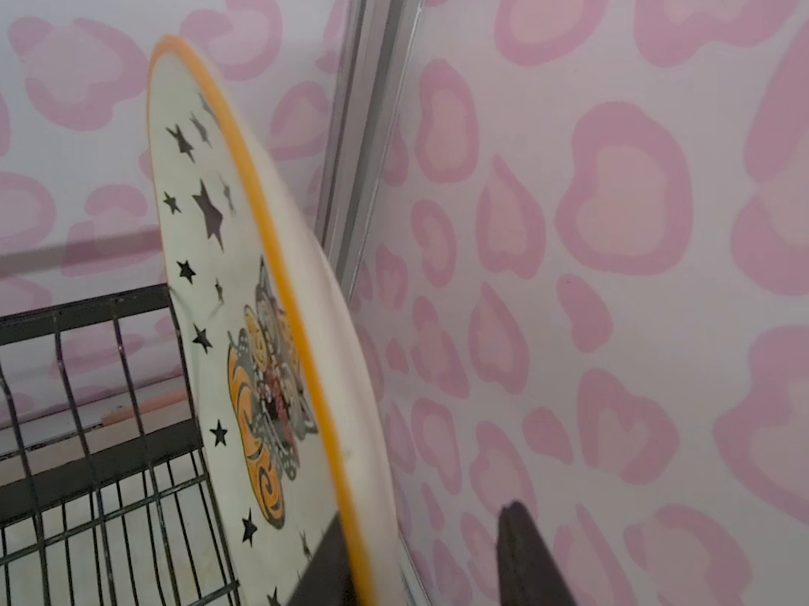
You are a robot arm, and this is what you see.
Only counting the approach direction, the dish rack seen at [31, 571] is forward of the fingertip plane by 160mm.
Relative to the gripper, the dish rack is on the left.
In the camera picture, the vertical way to aim at the dish rack is down.
